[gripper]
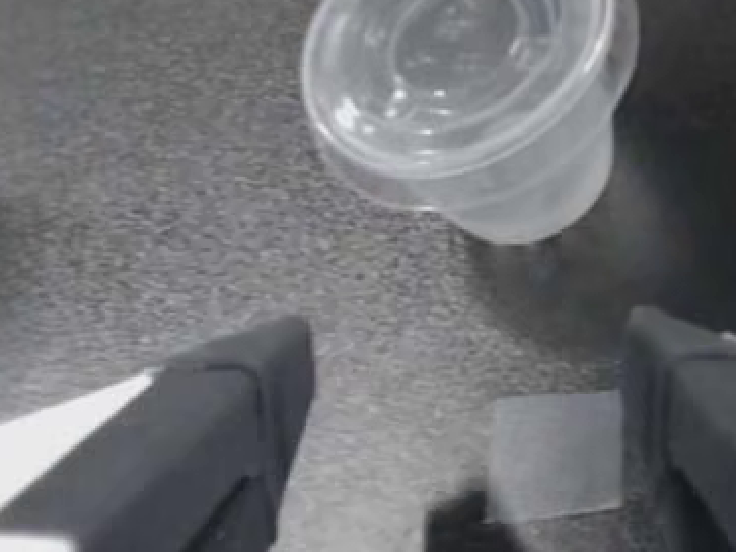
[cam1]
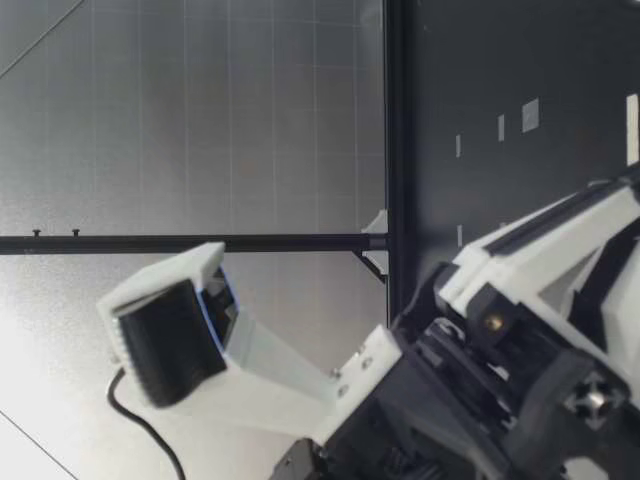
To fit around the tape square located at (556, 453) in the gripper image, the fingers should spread 2 cm.
